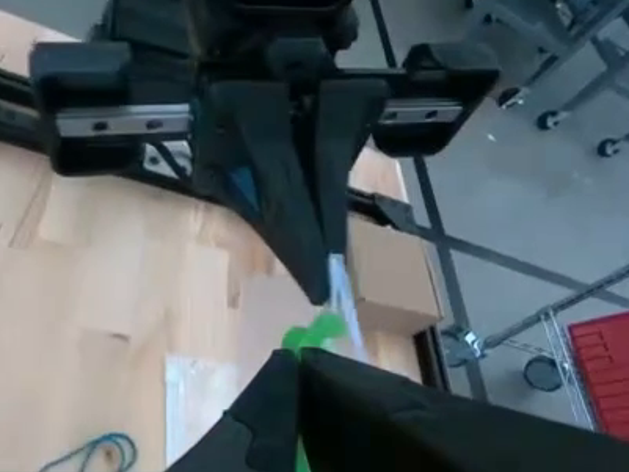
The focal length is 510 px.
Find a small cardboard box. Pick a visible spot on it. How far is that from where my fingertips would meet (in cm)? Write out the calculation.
Where the fingertips would meet: pixel (296, 366), depth ≈ 10.9 cm
Small cardboard box: pixel (396, 298), depth ≈ 52.0 cm
Ahead = object depth − fingertip depth = 52.0 − 10.9 = 41.1 cm
Right of the fingertips ≈ 14.2 cm
Down from the fingertips ≈ 0.1 cm
Straight-line distance = √(ahead² + right² + down²) = √(41.1² + 14.2² + 0.1²) = 43.5 cm
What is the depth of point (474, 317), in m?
1.844
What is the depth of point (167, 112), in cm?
19.4
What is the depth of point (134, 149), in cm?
21.6
